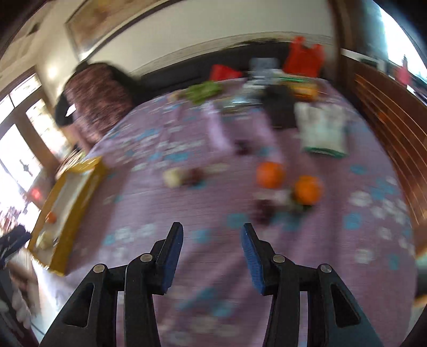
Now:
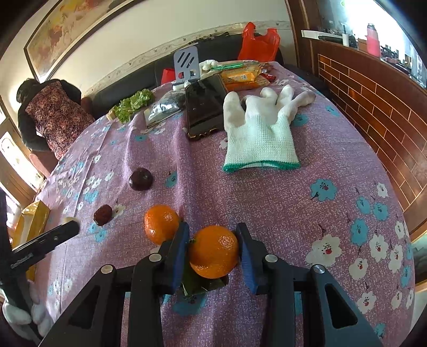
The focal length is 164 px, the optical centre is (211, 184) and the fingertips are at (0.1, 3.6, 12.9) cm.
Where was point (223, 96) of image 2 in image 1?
[292, 103]
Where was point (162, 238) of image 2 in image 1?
[276, 184]
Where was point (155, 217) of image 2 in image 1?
[271, 170]
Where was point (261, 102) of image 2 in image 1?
[324, 114]
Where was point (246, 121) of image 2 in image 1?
[316, 125]
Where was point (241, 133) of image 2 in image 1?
[314, 131]
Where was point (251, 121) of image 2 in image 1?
[320, 125]
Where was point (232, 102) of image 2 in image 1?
[305, 110]
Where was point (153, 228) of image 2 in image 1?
[270, 175]
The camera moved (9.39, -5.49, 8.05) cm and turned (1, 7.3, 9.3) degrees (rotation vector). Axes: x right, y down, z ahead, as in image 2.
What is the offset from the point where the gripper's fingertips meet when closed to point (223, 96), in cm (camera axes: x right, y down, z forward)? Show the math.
Same point in image 1: (292, 103)
Lens distortion: too large to triangulate
Depth by eye ≈ 23.5 cm
Right of the camera ≈ 1.9 cm
Down from the camera ≈ -14.0 cm
Offset = (right, down, depth) − fingertips = (1.9, -14.0, 23.5) − (0.1, 3.6, 12.9) = (1.8, -17.6, 10.6) cm
If I closed now, would that point be between the fingertips? no
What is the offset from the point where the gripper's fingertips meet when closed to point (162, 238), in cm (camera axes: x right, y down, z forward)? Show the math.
Same point in image 1: (276, 184)
Lens distortion: too large to triangulate
Depth by eye ≈ 12.2 cm
Right of the camera ≈ -3.9 cm
Down from the camera ≈ 4.3 cm
Offset = (right, down, depth) − fingertips = (-3.9, 4.3, 12.2) − (0.1, 3.6, 12.9) = (-4.0, 0.7, -0.7) cm
If I closed now, would that point be between the fingertips? maybe
